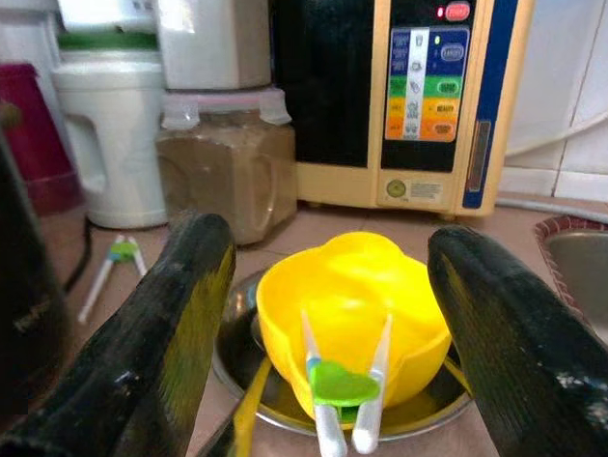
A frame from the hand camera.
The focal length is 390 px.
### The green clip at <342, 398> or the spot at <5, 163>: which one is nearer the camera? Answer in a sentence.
Of the green clip at <342, 398> and the spot at <5, 163>, nearest the camera position is the green clip at <342, 398>.

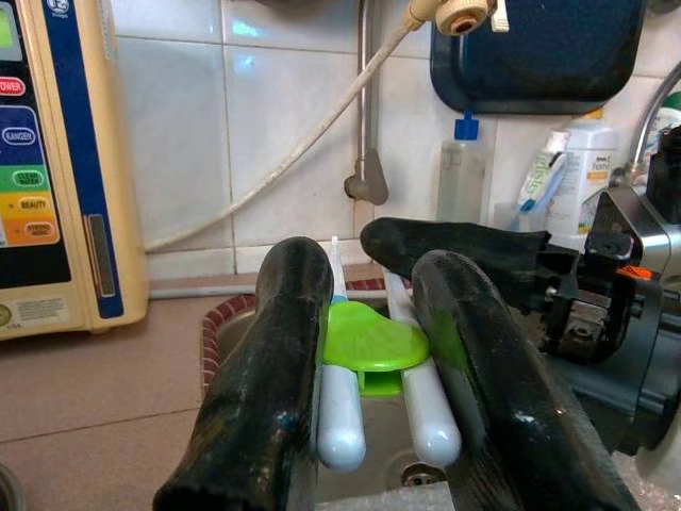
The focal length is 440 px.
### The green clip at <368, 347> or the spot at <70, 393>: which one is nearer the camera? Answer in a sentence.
Of the green clip at <368, 347> and the spot at <70, 393>, nearest the camera position is the green clip at <368, 347>.

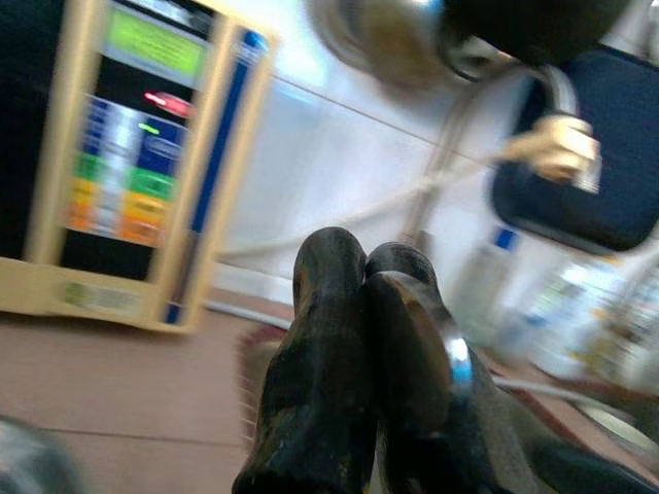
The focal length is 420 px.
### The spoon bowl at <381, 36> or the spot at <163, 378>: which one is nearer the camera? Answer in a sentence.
Of the spoon bowl at <381, 36> and the spot at <163, 378>, nearest the camera position is the spot at <163, 378>.

